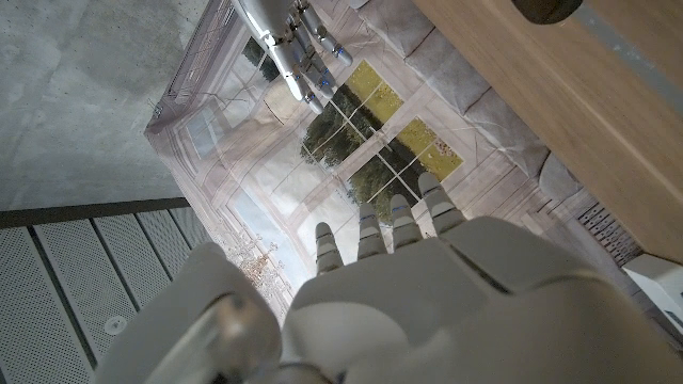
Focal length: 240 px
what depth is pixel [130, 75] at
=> 88.9 centimeters
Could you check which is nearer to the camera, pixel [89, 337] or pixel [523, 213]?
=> Pixel [523, 213]
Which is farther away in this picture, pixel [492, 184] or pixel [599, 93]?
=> Pixel [492, 184]
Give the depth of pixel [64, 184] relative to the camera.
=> 103.6 centimeters
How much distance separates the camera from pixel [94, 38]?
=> 74.9 centimeters
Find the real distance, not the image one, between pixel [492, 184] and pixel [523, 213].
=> 8.1 centimeters
